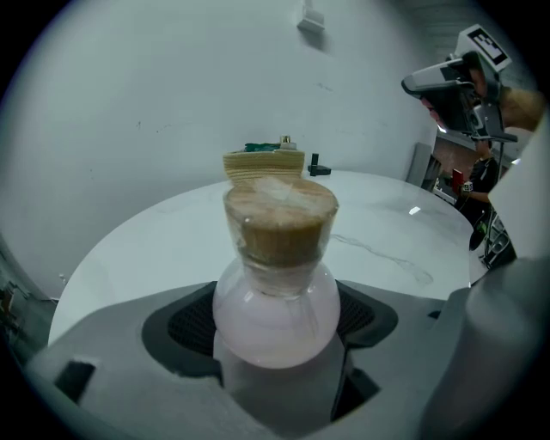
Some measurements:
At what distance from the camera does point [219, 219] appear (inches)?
That's 8.1 in.
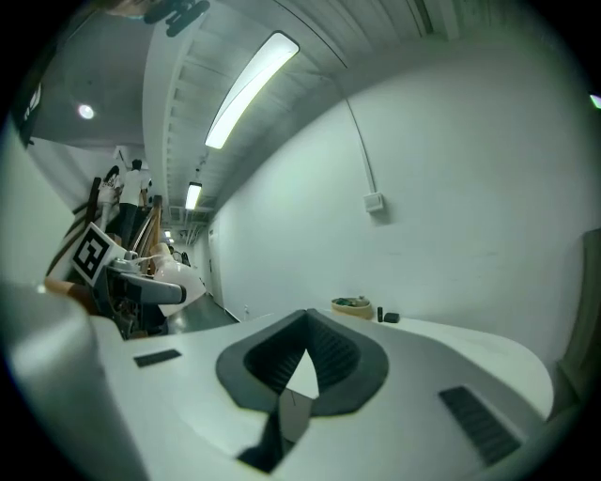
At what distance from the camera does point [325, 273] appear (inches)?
That's 34.8 in.
